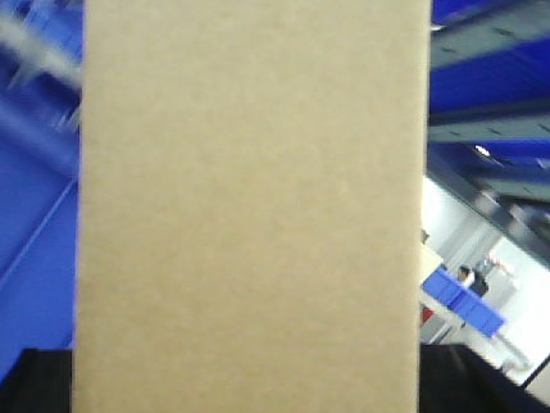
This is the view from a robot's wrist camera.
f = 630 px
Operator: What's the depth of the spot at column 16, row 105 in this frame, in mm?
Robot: 447
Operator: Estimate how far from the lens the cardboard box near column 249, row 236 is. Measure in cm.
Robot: 8.6
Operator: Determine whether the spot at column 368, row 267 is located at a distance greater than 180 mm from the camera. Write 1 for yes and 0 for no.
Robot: 0
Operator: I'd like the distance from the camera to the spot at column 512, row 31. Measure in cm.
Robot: 54.0
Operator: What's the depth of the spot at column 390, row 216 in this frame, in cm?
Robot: 8.7
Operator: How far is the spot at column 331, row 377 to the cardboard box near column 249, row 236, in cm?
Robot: 2.2
